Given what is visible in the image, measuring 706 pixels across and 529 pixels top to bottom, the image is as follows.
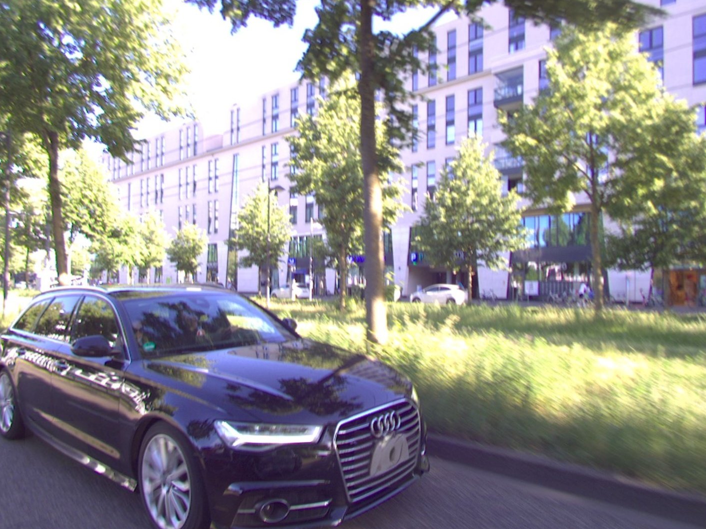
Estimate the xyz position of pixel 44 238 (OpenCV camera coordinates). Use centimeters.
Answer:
(-2970, -242, 4707)

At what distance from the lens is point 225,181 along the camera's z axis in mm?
68731

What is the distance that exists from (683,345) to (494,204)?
55.8 feet

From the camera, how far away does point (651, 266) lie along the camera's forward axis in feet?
79.3

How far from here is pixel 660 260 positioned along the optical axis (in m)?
24.3

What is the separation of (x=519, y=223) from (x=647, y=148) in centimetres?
1405

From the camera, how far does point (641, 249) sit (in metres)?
24.2

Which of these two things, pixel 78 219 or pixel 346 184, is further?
pixel 78 219

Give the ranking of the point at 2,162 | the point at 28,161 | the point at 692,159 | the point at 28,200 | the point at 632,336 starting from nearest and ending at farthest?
1. the point at 632,336
2. the point at 692,159
3. the point at 2,162
4. the point at 28,161
5. the point at 28,200

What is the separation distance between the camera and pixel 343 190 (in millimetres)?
19219

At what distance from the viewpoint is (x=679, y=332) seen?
12965 millimetres

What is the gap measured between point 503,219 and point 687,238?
1037 centimetres

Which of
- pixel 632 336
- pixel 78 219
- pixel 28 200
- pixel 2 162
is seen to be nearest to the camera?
pixel 632 336

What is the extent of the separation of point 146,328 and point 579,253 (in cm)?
3912

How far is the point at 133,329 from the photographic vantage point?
17.5 feet

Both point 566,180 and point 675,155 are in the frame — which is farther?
point 566,180

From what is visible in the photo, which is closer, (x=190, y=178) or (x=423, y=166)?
(x=423, y=166)

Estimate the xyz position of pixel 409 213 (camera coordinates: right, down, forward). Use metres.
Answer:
(2.46, -2.20, 22.24)

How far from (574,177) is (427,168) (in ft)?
40.8

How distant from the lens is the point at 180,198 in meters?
75.5

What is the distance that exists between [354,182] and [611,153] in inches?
336

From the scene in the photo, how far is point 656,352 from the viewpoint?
10180 millimetres

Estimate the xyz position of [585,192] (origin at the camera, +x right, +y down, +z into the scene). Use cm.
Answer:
(717, -215, 1573)
